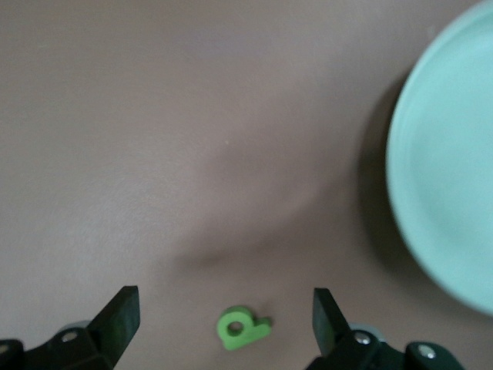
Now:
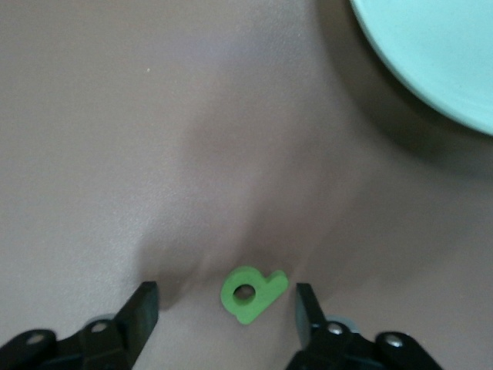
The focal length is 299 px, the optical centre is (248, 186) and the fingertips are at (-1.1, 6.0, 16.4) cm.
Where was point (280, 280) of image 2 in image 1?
[265, 327]
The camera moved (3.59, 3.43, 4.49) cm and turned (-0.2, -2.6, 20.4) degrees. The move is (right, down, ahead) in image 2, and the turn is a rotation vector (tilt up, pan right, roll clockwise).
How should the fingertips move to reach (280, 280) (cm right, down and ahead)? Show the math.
In image 1: (265, 327)
Lens distortion: small
With the camera's turn undone = (265, 327) rotated by (0.2, 2.6, -20.4) degrees = (327, 310)
Parallax in x = 327 - 280 = 47 px
Pixels from centre = 327 - 248 = 79 px
Depth = (focal length * move right - pixels from centre * move ahead) / parallax = (299 * 3.59 - 79 * 4.49) / 47 = (1073.41 - 354.71) / 47 = 718.7 / 47 = 15.3 cm
Right of the camera = (x - centre x) * depth / focal length = (280 - 248) * 15.3 / 299 = 1.6 cm
Down from the camera = (y - centre y) * depth / focal length = (280 - 186) * 15.3 / 299 = 4.8 cm
From the fingertips = (right, down, depth) - fingertips = (1.6, 4.8, 15.3) - (-1.1, 6.0, 16.4) = (2.7, -1.2, -1.1) cm
Would closing now pinch that exact spot? maybe
